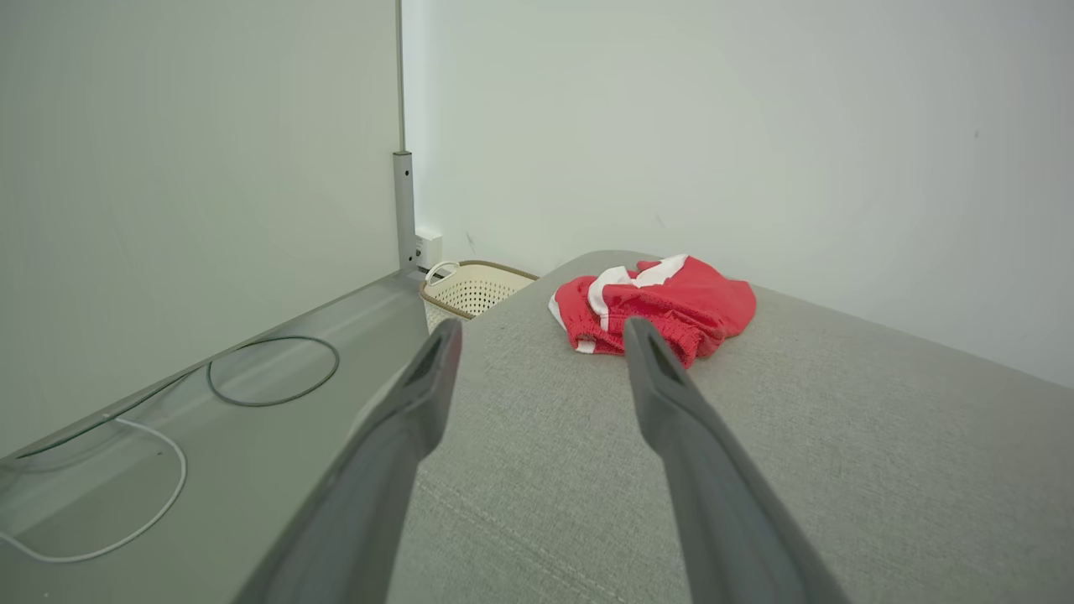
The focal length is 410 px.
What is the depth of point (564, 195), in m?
0.835
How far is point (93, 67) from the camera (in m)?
0.484
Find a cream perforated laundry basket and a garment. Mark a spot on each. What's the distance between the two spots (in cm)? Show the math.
Cream perforated laundry basket: pixel (479, 283), depth ≈ 98.2 cm
Garment: pixel (695, 315), depth ≈ 34.4 cm
Gap across the image ≈ 26.9 cm
Depth gap = 98.2 − 34.4 = 63.8 cm
Distance = √(gap across the image² + depth gap²) = √(26.9² + 63.8²) = 69.2 cm
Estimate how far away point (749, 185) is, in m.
0.657
